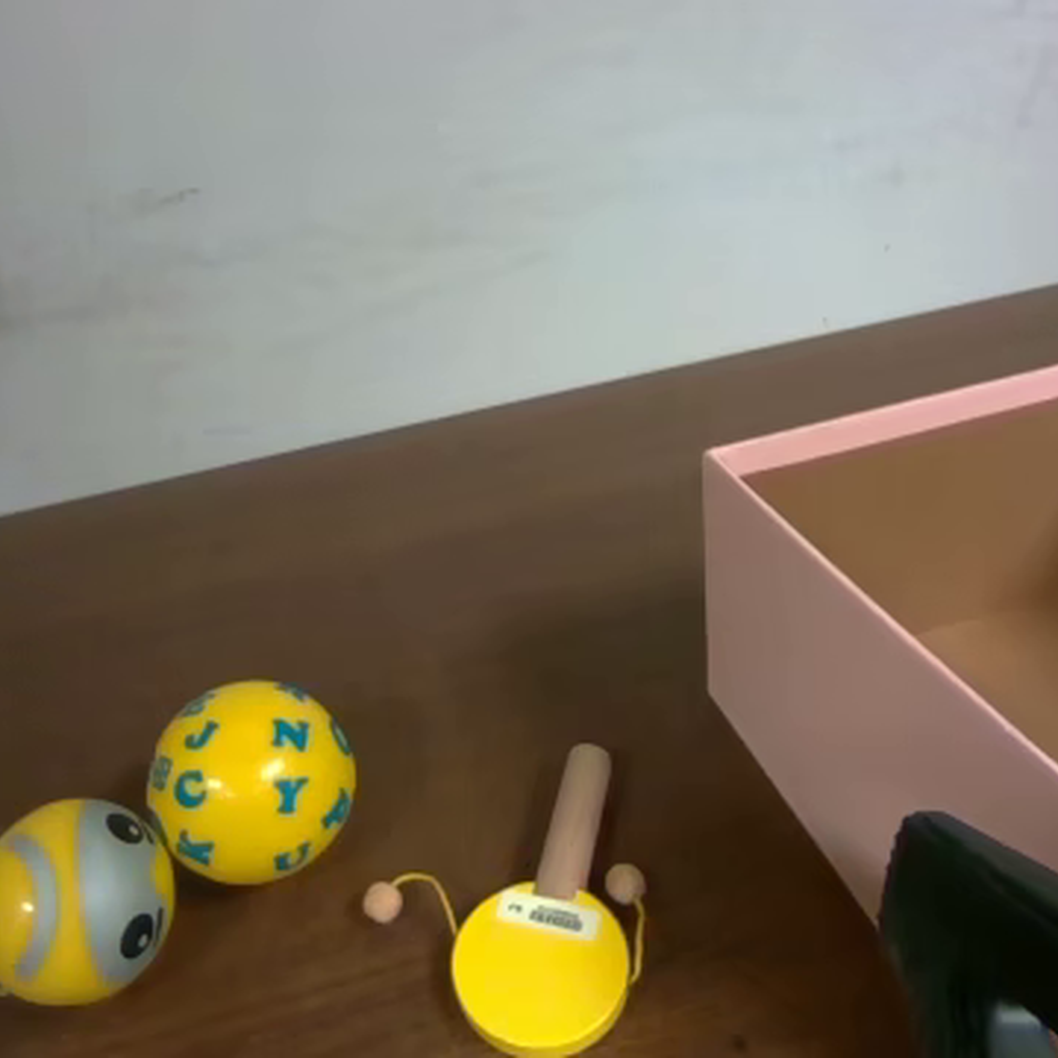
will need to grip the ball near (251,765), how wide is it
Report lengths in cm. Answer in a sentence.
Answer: For the ball near (251,765), the width is 6.3 cm.
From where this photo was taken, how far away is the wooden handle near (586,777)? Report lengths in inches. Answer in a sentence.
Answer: In this image, the depth of the wooden handle near (586,777) is roughly 12.3 in.
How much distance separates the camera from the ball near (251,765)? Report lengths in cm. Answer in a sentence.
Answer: Along the camera's viewing axis, the ball near (251,765) is 28.2 cm out.
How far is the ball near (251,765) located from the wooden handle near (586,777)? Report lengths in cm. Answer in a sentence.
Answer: The segment joining the ball near (251,765) and the wooden handle near (586,777) has a length of 10.9 cm.
